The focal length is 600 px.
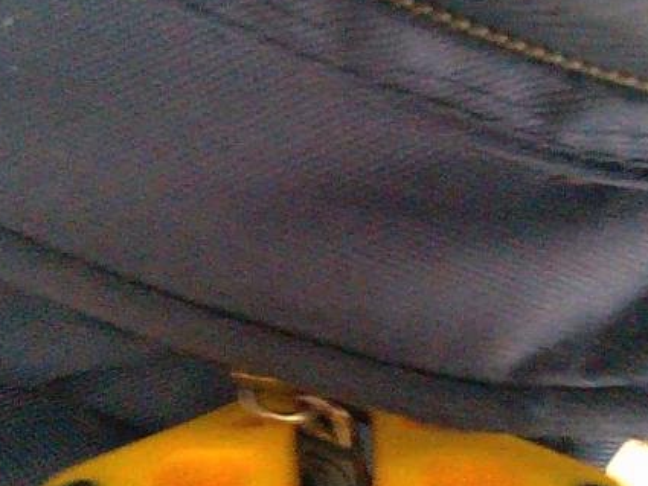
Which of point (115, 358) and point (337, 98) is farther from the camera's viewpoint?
point (115, 358)

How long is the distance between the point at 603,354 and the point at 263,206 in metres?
0.050

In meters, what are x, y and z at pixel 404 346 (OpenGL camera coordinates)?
(0.011, -0.014, -0.080)

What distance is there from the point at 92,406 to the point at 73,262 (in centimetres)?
2.7

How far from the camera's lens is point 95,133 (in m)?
0.073

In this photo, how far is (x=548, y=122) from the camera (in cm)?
7.2

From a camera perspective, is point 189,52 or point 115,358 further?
point 115,358

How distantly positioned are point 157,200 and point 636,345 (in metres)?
0.067

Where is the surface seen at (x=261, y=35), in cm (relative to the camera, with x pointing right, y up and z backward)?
(-0.7, 2.4, -6.8)

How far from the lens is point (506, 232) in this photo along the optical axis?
0.249 ft

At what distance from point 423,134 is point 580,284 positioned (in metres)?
0.029

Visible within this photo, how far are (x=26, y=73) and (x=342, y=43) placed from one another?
38 millimetres

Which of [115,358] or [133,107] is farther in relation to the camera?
[115,358]

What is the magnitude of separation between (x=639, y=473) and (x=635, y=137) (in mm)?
231

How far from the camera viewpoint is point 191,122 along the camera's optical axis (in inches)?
2.82

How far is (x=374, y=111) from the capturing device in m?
0.071

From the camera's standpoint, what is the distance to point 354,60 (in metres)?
0.069

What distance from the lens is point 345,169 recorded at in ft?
0.241

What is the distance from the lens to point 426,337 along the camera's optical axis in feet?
0.259

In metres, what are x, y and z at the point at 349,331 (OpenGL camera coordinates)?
(0.003, -0.012, -0.080)

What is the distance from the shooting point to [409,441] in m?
0.076
